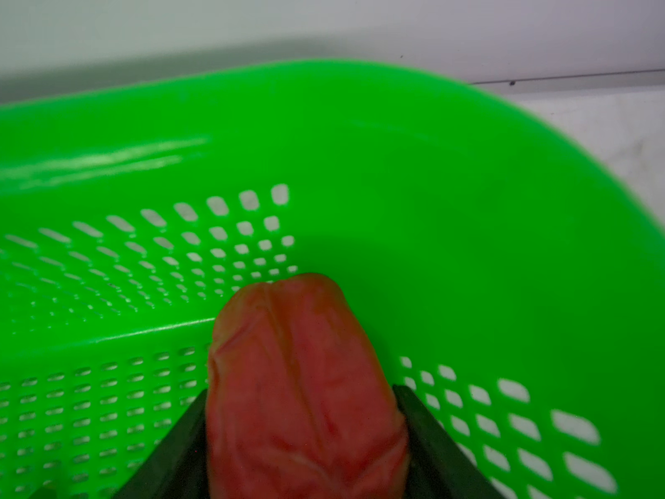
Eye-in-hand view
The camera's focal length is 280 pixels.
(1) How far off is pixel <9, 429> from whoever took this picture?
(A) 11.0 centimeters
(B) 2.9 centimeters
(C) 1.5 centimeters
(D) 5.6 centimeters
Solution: A
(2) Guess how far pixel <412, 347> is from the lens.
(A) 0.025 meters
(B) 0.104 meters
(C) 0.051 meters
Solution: B
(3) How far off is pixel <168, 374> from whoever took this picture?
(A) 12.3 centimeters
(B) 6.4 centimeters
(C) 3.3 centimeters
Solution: A
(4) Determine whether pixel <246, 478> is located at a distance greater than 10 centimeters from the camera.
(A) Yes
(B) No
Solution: B
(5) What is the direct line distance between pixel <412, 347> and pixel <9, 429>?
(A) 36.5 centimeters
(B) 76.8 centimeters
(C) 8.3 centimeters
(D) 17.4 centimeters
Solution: D
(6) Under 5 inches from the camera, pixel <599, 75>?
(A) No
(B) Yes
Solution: A
